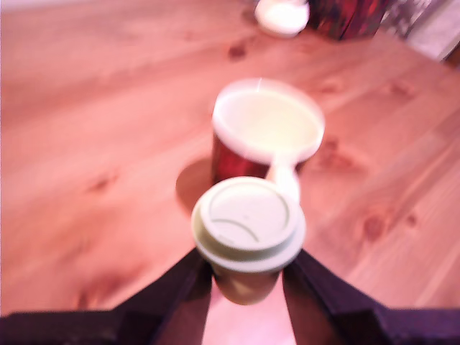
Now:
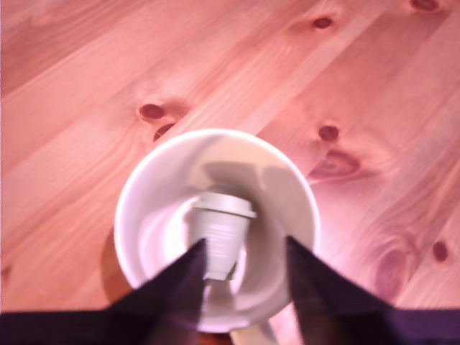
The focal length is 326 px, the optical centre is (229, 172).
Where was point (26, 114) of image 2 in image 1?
[141, 105]
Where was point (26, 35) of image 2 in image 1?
[146, 70]
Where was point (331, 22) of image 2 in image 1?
[334, 91]
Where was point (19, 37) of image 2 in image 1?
[141, 70]
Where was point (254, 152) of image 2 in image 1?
[285, 110]
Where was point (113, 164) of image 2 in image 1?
[190, 136]
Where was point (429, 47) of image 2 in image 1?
[402, 112]
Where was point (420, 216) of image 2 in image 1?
[396, 198]
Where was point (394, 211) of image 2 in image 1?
[377, 192]
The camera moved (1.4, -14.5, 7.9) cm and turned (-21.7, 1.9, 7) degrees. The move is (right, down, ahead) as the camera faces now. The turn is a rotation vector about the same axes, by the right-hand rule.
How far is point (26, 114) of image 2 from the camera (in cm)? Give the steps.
Match in image 1: (141, 105)
Lens distortion: small
Without the rotation = (141, 105) rotated by (21.7, -1.9, -7) degrees = (96, -28)
Shift in y = -28 − 114 = -142 px
Pixels from centre = -28 − 172 = -200 px
Depth = (focal length × move down − pixels from centre × move ahead) / shift = (326 × (-14.5) − (-200) × 7.9) / (-142) = (-4727 − (-1580)) / (-142) = -3147 / (-142) = 22.2 cm
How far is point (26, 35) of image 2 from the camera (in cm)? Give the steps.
Match in image 1: (146, 70)
Lens distortion: small
Without the rotation = (146, 70) rotated by (21.7, -1.9, -7) degrees = (91, -79)
Shift in y = -79 − 35 = -114 px
Pixels from centre = -79 − 172 = -251 px
Depth = (focal length × move down − pixels from centre × move ahead) / shift = (326 × (-14.5) − (-251) × 7.9) / (-114) = (-4727 − (-1982.9)) / (-114) = -2744.1 / (-114) = 24.1 cm
